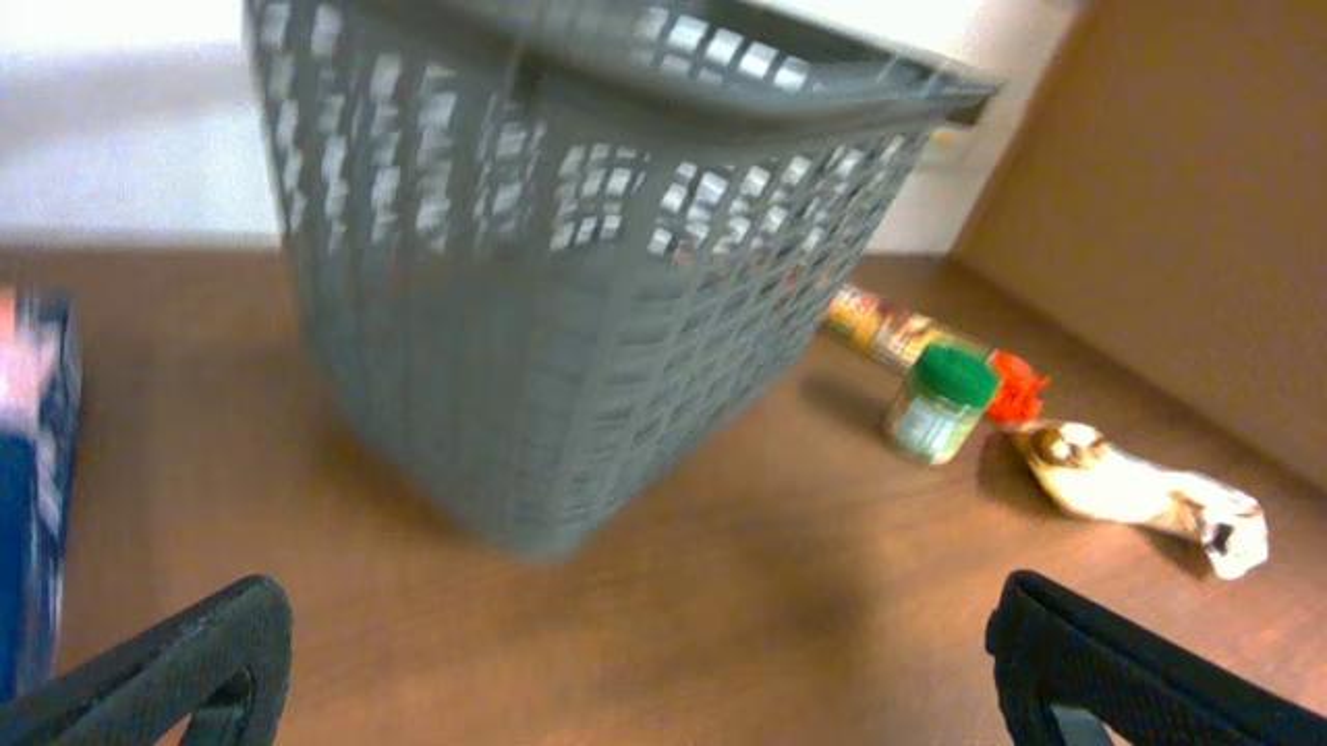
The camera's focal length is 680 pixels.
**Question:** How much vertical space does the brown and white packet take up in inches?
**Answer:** 2.0 inches

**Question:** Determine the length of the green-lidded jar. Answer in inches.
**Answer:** 3.8 inches

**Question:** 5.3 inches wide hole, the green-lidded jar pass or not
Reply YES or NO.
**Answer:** YES

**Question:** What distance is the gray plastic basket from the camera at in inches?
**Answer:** 9.3 inches

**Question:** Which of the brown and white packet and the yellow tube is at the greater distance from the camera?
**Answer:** the yellow tube

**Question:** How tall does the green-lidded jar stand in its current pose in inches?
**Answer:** 3.3 inches

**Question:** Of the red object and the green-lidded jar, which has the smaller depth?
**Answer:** the green-lidded jar

